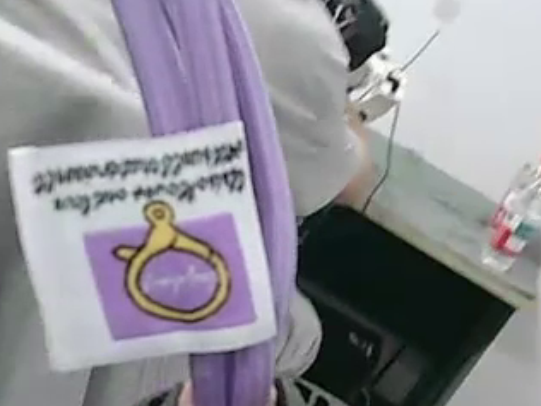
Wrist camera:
pixel [201, 394]/pixel [413, 288] farther from lens - pixel [413, 288]
pixel [425, 119] depth estimate - 183.0 centimeters
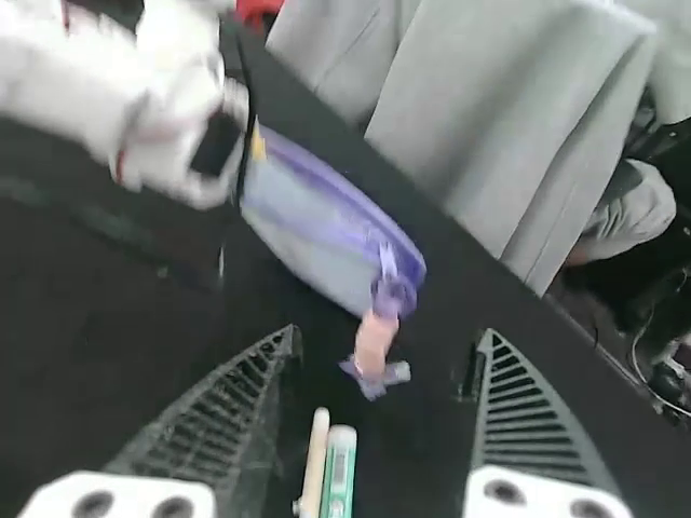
pixel [437, 235]/pixel [194, 454] farther from lens - pixel [437, 235]
the green-and-white pen at [340, 475] depth estimate - 31.6 centimeters
